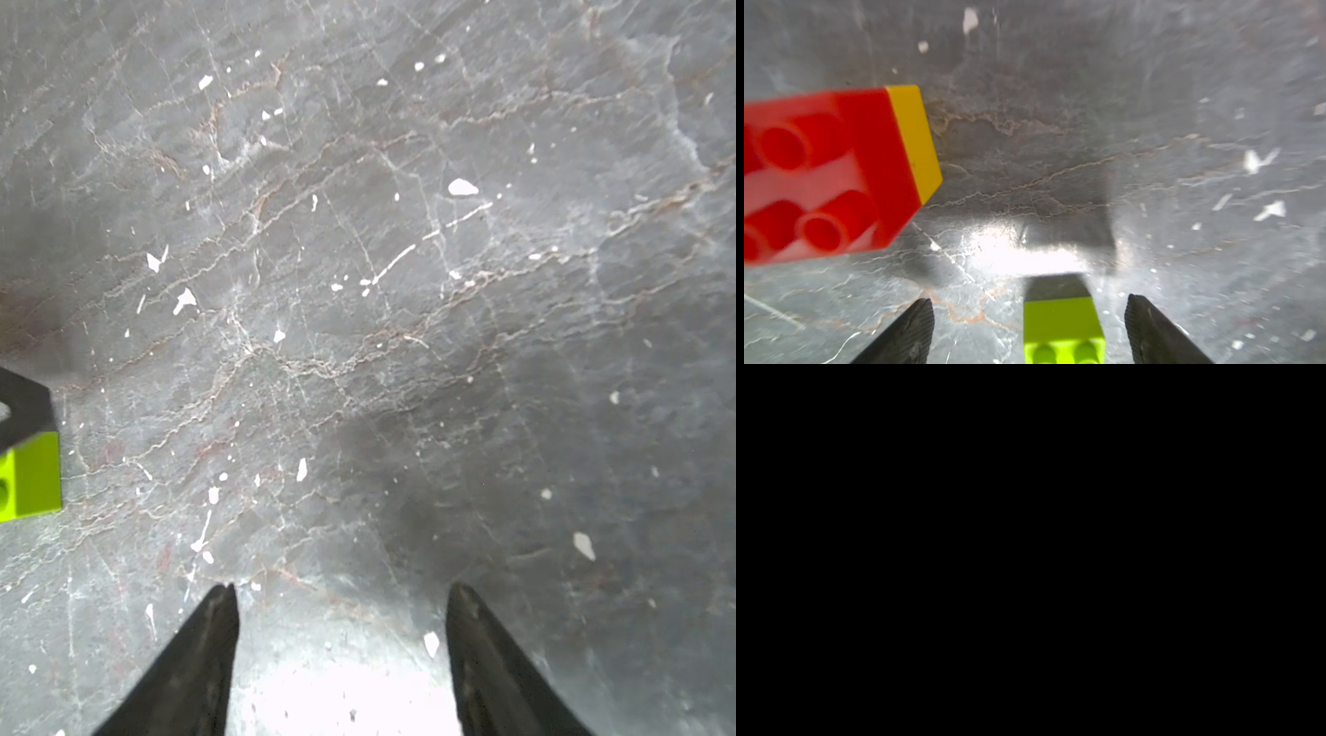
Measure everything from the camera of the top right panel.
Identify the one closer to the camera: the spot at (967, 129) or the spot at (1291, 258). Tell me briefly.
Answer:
Should be the spot at (967, 129).
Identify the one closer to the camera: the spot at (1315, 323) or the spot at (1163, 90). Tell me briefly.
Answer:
Should be the spot at (1163, 90).
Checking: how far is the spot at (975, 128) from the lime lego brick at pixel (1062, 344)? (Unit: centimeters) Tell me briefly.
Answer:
Around 8.2 cm, point to point.
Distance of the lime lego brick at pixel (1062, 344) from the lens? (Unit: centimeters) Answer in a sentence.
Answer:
It's roughly 9.2 cm from the lens.
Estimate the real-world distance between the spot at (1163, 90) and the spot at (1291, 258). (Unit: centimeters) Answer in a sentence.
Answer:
My estimate is 9.7 cm.
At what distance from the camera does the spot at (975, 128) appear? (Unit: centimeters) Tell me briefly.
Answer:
Approximately 8.2 cm.
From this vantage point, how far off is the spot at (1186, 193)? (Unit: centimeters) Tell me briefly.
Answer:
Maybe 9.5 cm.
